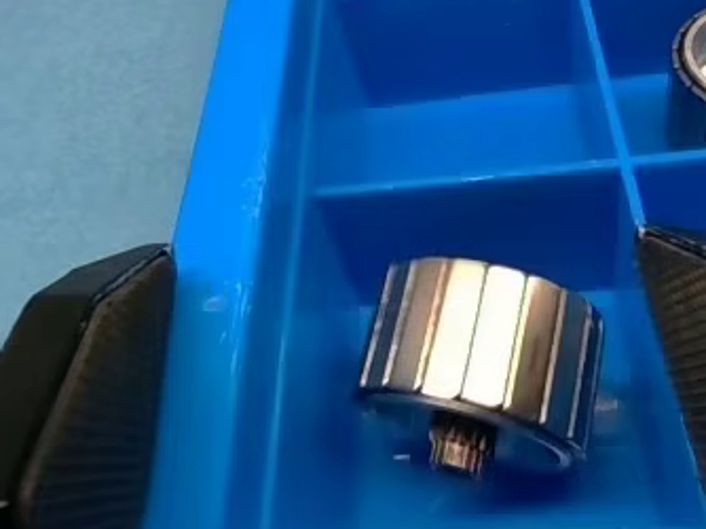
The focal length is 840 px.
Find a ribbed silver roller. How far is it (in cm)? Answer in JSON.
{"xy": [482, 358], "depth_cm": 11.3}
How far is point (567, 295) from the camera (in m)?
0.120
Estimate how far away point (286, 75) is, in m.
0.136
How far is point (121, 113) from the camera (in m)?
0.251
